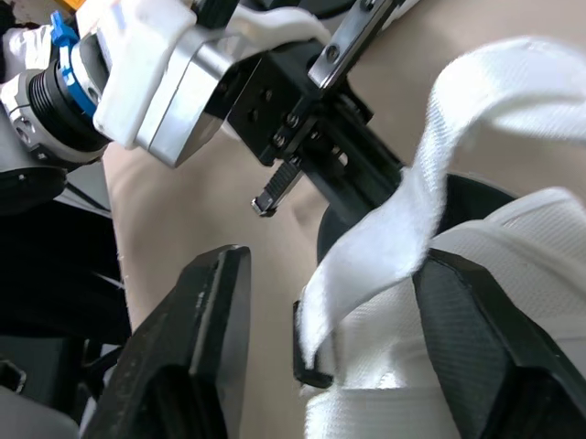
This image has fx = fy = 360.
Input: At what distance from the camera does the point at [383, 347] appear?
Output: The depth is 10.7 cm.
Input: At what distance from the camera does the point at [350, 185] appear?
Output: The depth is 14.7 cm.
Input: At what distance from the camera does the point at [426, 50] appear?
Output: The depth is 21.1 cm.
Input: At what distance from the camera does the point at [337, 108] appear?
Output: The depth is 15.0 cm.
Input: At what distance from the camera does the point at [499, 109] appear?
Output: The depth is 7.7 cm.
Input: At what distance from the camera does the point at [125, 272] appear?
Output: The depth is 28.8 cm.
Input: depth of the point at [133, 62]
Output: It's 10.0 cm away.
